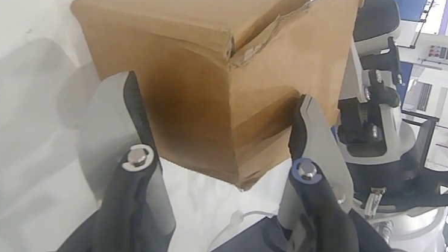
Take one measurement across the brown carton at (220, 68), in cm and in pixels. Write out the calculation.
Physical span ≈ 12.8 cm
Endpoints: (86, 40), (338, 94)
Span in pixels = √((338 − 86)² + (94 − 40)²) = 258 px
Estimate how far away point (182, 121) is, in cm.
12.0
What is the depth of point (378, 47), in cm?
23.4
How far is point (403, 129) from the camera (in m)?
0.213
